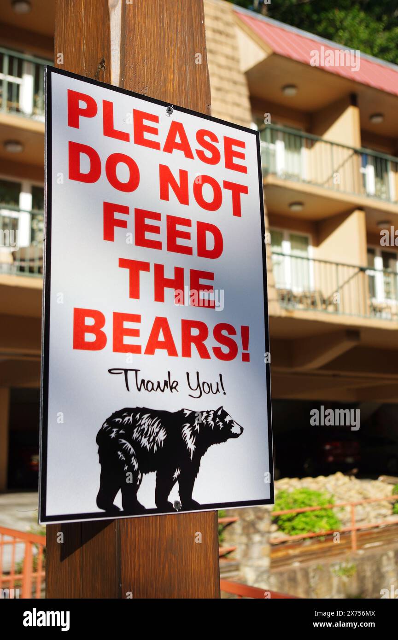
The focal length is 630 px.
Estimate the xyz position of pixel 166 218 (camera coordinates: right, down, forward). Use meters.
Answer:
(-0.10, -0.30, 1.84)

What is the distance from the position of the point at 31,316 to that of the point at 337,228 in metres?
10.5

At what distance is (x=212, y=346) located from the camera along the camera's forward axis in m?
1.86

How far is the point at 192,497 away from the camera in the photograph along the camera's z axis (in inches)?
68.7

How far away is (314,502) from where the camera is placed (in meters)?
12.4

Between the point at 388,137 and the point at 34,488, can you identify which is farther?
the point at 388,137

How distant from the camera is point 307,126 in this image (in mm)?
21141

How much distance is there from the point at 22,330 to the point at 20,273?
7.70 ft

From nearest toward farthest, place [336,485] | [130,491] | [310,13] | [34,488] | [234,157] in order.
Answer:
[130,491]
[234,157]
[336,485]
[34,488]
[310,13]

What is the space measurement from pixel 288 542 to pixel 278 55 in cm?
1290

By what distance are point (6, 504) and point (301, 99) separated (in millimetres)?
14914

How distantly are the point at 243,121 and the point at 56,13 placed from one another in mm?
15344

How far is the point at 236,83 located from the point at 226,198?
54.2ft

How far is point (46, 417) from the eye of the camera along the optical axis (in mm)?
1538

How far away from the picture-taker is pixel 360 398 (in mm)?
24547

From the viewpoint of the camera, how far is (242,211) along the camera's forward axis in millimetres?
2053

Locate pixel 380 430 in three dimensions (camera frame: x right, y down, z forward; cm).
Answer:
(860, 526, 2975)

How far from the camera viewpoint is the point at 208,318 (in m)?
1.86

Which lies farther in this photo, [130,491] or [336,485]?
[336,485]

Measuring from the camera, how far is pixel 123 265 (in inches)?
67.5

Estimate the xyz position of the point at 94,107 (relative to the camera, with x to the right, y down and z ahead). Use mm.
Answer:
(-296, -602, 1779)

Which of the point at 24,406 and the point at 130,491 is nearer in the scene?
the point at 130,491

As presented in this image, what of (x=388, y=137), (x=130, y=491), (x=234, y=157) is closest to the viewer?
(x=130, y=491)
